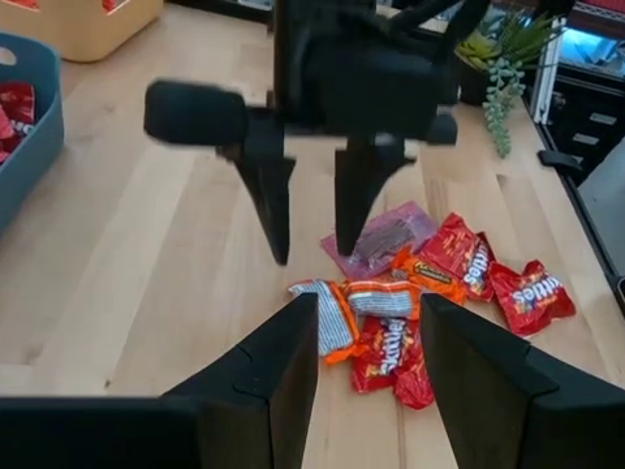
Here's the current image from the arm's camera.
> If I push the red candy packet seen at (x=533, y=297) from its left side, will it move toward the centre or away from the centre of the photo?
away from the centre
> If I crop a thin strip at a time from the left side, which of the pinkish-mauve packet seen at (x=402, y=227) or the red candy packet seen at (x=533, y=297) stays in the picture longer?
the red candy packet
